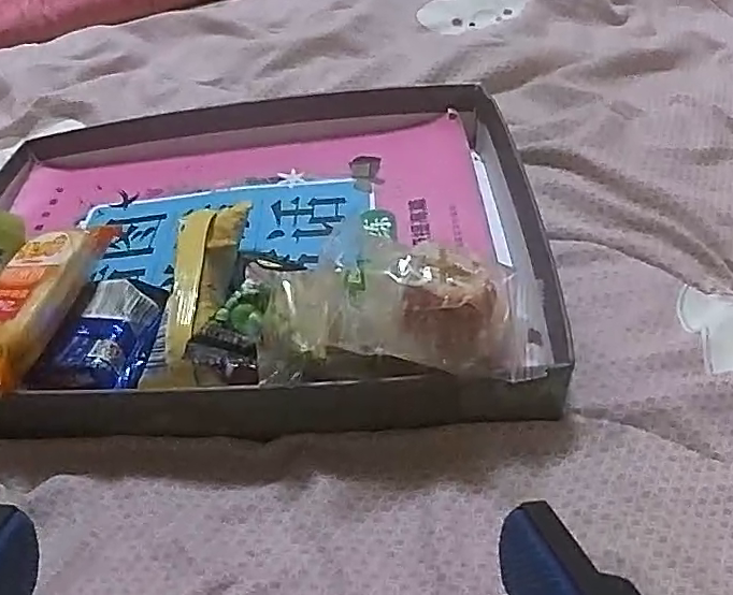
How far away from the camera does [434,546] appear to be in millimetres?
201

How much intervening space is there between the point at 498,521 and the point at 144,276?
0.687 ft

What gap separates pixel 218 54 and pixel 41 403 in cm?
37.0

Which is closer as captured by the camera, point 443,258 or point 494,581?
point 494,581

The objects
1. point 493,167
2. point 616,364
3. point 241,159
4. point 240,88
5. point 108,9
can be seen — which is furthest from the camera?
point 108,9

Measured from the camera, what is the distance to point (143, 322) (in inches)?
10.40

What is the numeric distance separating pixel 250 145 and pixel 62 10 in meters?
0.463

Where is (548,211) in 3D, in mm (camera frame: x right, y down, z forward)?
(94, -44, 327)

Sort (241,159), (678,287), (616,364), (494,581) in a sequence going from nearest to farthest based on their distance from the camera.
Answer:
(494,581)
(616,364)
(678,287)
(241,159)

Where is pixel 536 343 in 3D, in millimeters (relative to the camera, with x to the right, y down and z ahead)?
(67, 17, 254)

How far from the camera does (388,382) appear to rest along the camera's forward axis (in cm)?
21.7

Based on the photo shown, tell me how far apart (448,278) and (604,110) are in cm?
21.6

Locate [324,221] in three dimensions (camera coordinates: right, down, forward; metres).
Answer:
(-0.022, -0.039, 0.339)

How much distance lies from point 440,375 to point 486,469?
0.038 meters

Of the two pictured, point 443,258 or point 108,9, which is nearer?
point 443,258

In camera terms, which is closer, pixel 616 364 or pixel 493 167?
pixel 616 364

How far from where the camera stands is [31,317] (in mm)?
233

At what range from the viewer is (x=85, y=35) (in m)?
0.567

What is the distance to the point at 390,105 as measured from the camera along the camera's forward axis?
392mm

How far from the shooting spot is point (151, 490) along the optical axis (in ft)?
0.744

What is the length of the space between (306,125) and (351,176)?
0.189 ft

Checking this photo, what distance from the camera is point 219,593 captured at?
193 mm

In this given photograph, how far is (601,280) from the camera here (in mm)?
287
